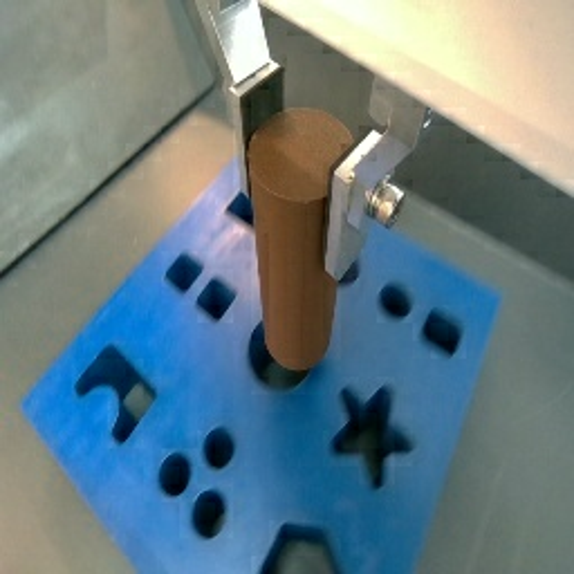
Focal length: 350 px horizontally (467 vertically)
Estimate the camera's range to the point at <218, 75>. Roughly is fine.
Answer:
44 centimeters
Estimate the distance from the camera to the point at <250, 117>. Roughly is fine.
Answer:
13 centimeters
Estimate the distance from the camera to the point at <483, 263>. Roughly is fine.
Answer:
31 centimeters
Between the point at <317, 319> and the point at <79, 232>, which is nearer the lens?
Answer:
the point at <317, 319>
the point at <25, 211> vs the point at <415, 256>, which is further away
Answer:
the point at <25, 211>
